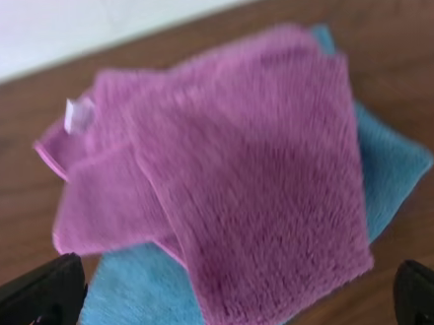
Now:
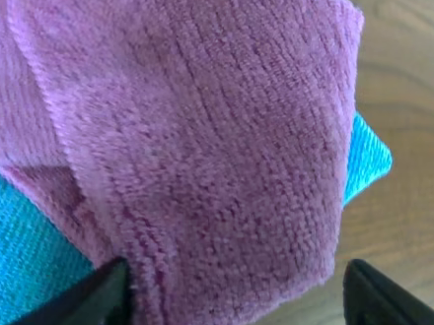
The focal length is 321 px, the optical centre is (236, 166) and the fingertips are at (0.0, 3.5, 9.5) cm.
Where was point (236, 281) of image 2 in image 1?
[273, 283]
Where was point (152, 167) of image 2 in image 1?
[212, 220]
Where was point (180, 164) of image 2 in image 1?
[226, 213]
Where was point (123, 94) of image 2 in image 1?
[191, 178]
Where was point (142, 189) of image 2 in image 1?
[209, 236]
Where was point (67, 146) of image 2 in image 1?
[169, 217]
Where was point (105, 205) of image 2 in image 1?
[191, 250]
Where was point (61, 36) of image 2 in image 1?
[156, 158]
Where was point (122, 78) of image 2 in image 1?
[189, 170]
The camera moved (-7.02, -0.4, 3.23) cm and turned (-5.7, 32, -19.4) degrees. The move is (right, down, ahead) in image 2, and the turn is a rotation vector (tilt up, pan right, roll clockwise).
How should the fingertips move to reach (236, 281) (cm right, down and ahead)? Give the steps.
Match in image 1: (273, 283)
Lens distortion: small
Without the rotation = (273, 283) rotated by (5.7, -32, 19.4) degrees = (47, 234)
Disparity in x = 47 - 236 = -189 px
Pixels from centre = 47 - 236 = -189 px
Depth = (focal length · move right - pixels from centre · move ahead) / disparity = (321 · (-7.02) - (-189) · 3.23) / (-189) = (-2253.42 - (-610.47)) / (-189) = -1642.95 / (-189) = 8.7 cm
Right of the camera = (x - centre x) · depth / focal length = (236 - 236) · 8.7 / 321 = 0.0 cm
Down from the camera = (y - centre y) · depth / focal length = (281 - 166) · 8.7 / 321 = 3.1 cm
Offset = (right, down, depth) - fingertips = (0.0, 3.1, 8.7) - (0.0, 3.5, 9.5) = (0.0, -0.4, -0.8) cm
Between the fingers? yes
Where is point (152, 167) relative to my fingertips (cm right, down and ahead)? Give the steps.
Match in image 1: (212, 220)
Lens distortion: small
Without the rotation = (212, 220) rotated by (5.7, -32, 19.4) degrees = (-11, 147)
Disparity in x = -11 - 152 = -163 px
Pixels from centre = -11 - 236 = -247 px
Depth = (focal length · move right - pixels from centre · move ahead) / disparity = (321 · (-7.02) - (-247) · 3.23) / (-163) = (-2253.42 - (-797.81)) / (-163) = -1455.61 / (-163) = 8.9 cm
Right of the camera = (x - centre x) · depth / focal length = (152 - 236) · 8.9 / 321 = -2.3 cm
Down from the camera = (y - centre y) · depth / focal length = (167 - 166) · 8.9 / 321 = 0.0 cm
Offset = (right, down, depth) - fingertips = (-2.3, 0.0, 8.9) - (0.0, 3.5, 9.5) = (-2.3, -3.5, -0.6) cm
Between the fingers? no
